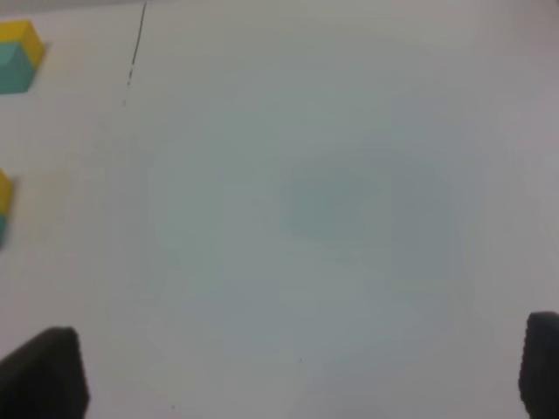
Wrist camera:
Input: does the spot at pixel (195, 232) sit further than 20cm away from the lens
Output: yes
Input: Who is nearer to the camera, the spot at pixel (197, 42) or the spot at pixel (511, 133)?
Output: spot at pixel (511, 133)
Input: The spot at pixel (118, 298) is it farther from camera than the spot at pixel (300, 19)?
Output: no
Input: Out of the spot at pixel (34, 318) and the spot at pixel (17, 188), which one is the farther away?
Output: spot at pixel (17, 188)
Input: How far apart, point to point, are the spot at pixel (300, 19) and the spot at pixel (511, 133) in centimetres? Leave out the unit.
Output: 27.5
Input: In three-dimensional space, how far apart are the spot at pixel (197, 42) and the spot at pixel (34, 318) in centimetres? Leave out the unit.
Output: 35.0
Input: What is the direct line distance between the spot at pixel (195, 232) and the spot at pixel (118, 298) in centimetres? Leave out the unit.
Output: 7.8
